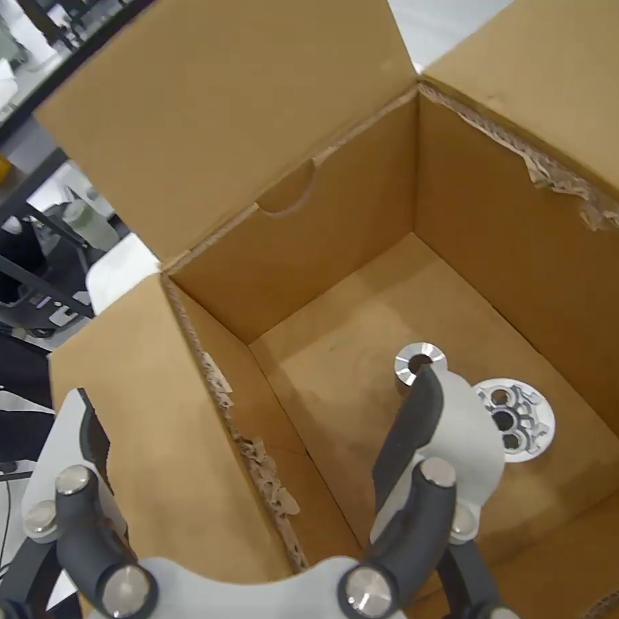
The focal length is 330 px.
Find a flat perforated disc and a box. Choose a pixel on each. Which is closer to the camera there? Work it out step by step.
Flat perforated disc: pixel (516, 417), depth ≈ 21.4 cm
Box: pixel (327, 378), depth ≈ 33.4 cm
Depths: 21.4 < 33.4
Closer to the camera: flat perforated disc
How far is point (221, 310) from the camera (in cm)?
31.0
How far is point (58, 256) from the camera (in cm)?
102.2
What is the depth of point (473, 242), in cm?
25.9
